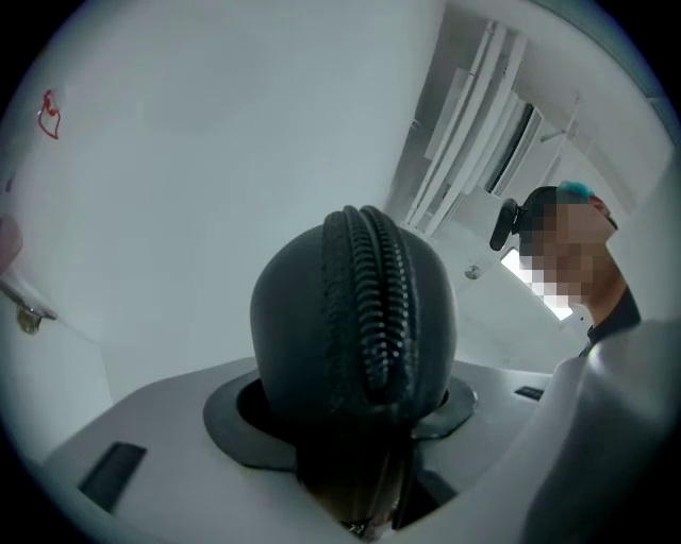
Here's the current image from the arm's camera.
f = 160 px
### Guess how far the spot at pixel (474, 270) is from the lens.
I'd say 1.58 m.

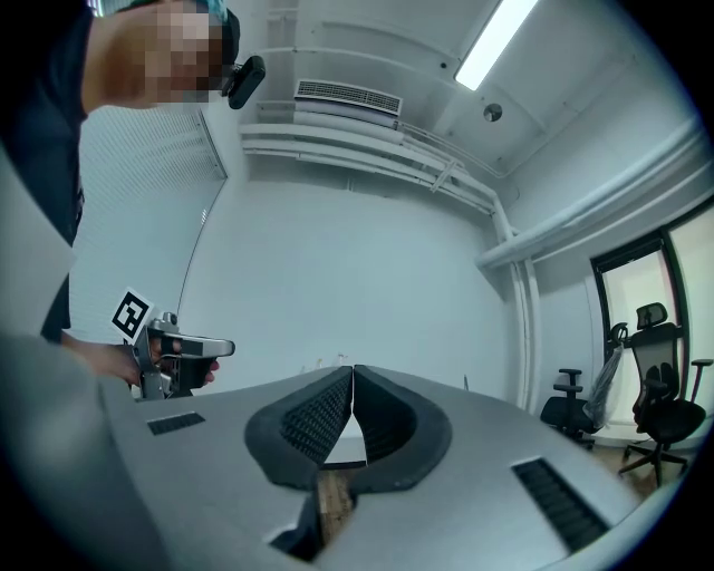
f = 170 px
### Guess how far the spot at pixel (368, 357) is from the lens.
I'd say 1.30 m.

